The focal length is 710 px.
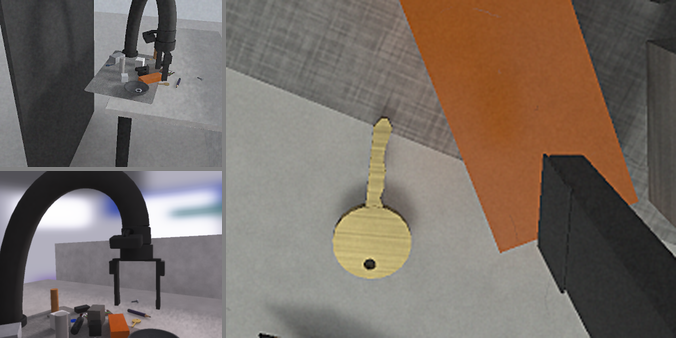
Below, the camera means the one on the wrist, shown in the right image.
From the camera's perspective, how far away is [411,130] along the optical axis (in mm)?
219

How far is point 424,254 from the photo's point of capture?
0.775 feet

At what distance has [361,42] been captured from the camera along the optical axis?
0.208 m

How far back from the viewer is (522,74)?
0.637 feet

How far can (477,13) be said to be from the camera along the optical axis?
187 millimetres

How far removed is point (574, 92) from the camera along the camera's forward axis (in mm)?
198

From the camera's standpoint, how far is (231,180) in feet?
0.721

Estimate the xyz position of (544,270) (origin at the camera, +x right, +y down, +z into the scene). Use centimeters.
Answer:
(3.0, 3.3, 24.3)

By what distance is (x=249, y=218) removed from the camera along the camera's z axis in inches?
8.86

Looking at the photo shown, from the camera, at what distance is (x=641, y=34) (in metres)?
0.217
